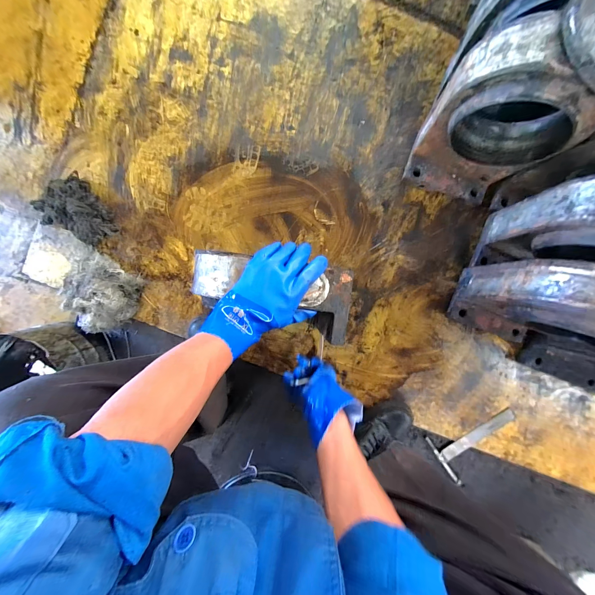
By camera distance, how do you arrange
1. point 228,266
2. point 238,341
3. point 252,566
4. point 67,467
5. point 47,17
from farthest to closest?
point 47,17
point 228,266
point 238,341
point 252,566
point 67,467

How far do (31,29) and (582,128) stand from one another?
3.951 ft

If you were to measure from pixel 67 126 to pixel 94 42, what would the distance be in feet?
0.714

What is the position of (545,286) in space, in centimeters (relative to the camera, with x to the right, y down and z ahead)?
(40.9, -1.7, 41.9)

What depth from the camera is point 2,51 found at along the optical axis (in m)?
0.622

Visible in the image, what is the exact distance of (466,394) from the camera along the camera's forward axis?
687mm

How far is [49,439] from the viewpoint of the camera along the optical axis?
6.28 inches

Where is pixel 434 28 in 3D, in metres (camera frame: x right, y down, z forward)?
(0.342, -0.670, 0.632)

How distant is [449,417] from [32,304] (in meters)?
1.147

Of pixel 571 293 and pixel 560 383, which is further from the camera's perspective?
pixel 560 383

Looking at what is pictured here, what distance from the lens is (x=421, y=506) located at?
440mm

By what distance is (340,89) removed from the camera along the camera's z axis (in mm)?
638

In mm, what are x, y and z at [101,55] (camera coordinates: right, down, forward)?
(-492, -607, 636)

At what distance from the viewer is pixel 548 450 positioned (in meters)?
0.709

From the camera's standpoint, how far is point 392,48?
63.3 centimetres

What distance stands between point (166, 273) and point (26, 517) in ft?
1.918

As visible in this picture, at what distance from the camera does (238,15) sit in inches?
24.90

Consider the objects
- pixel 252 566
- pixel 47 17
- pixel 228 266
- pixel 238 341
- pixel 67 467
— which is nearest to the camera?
pixel 67 467

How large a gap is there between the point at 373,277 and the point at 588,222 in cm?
37.6

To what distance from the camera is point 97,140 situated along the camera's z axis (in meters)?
0.647

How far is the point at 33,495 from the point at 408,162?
2.569 feet

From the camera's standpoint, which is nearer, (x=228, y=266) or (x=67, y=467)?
(x=67, y=467)

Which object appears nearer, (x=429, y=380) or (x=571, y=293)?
(x=571, y=293)
